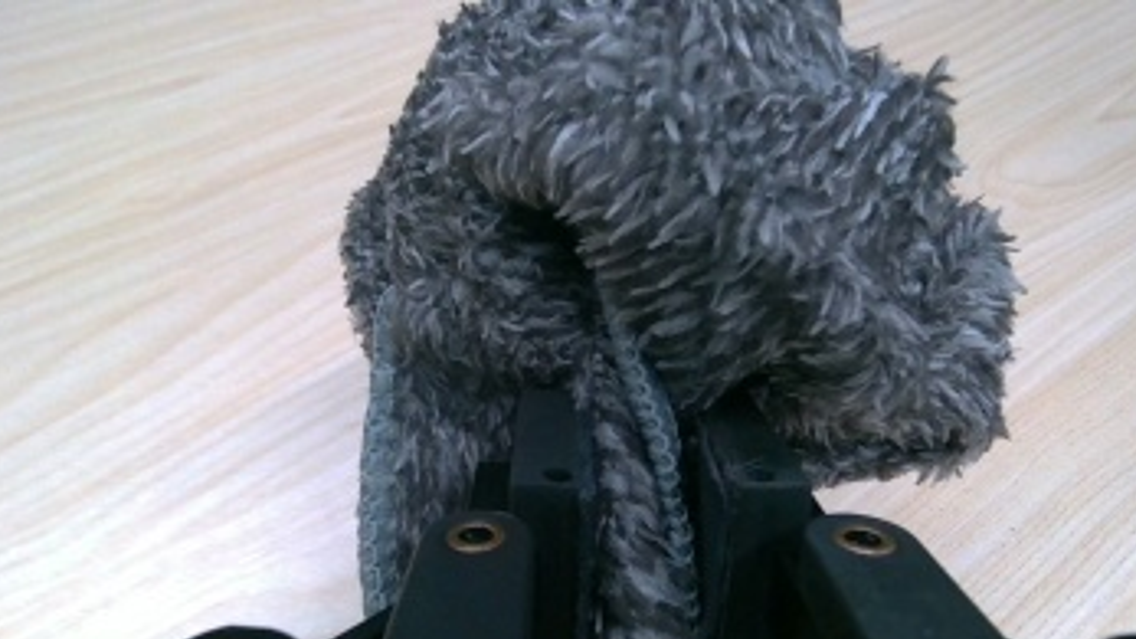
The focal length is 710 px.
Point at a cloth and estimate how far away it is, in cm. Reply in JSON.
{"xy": [692, 211], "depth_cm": 7.7}
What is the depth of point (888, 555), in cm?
7.0
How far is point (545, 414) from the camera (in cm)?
9.0
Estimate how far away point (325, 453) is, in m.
0.205
